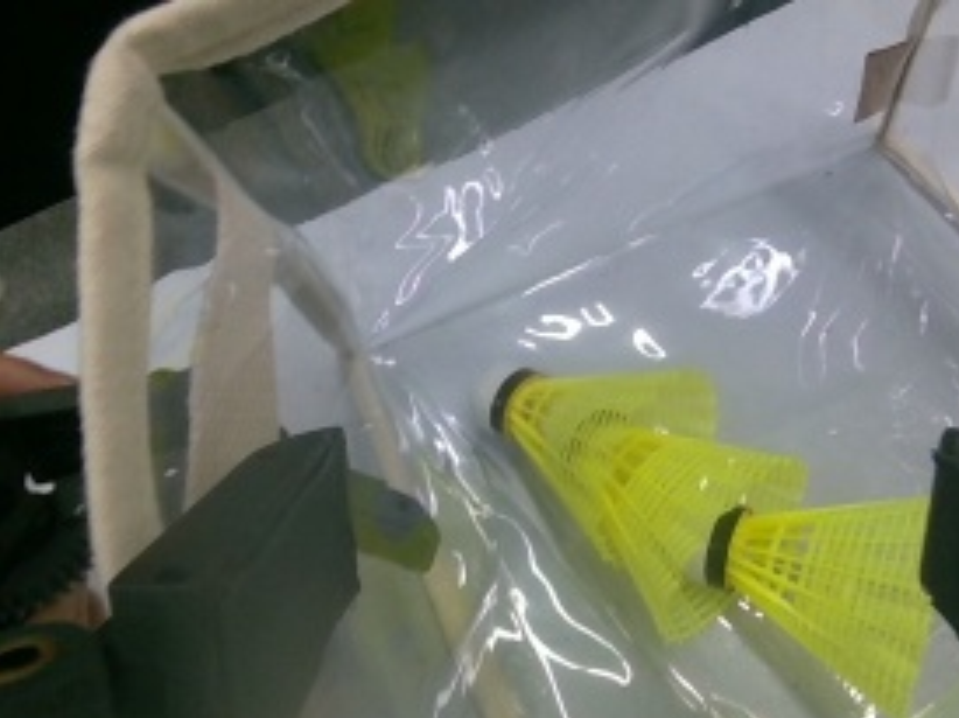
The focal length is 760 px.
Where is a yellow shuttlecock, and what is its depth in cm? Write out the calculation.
Pixel: (551, 411)
Edge pixels: (546, 480), (675, 372)
Span in the image = sqrt((675 - 546)**2 + (480 - 372)**2) = 168 px
Actual span ~ 5.3 cm
Depth = focal length * actual span / span in the image = 760 * 5.3 / 168 = 24.0 cm
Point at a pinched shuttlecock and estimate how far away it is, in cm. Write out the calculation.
Pixel: (670, 481)
Edge pixels: (662, 634), (702, 442)
Span in the image = sqrt((702 - 662)**2 + (634 - 442)**2) = 196 px
Actual span ~ 5.8 cm
Depth = focal length * actual span / span in the image = 760 * 5.8 / 196 = 22.5 cm
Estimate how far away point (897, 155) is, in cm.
31.5
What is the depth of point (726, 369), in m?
0.280
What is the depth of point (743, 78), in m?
0.346
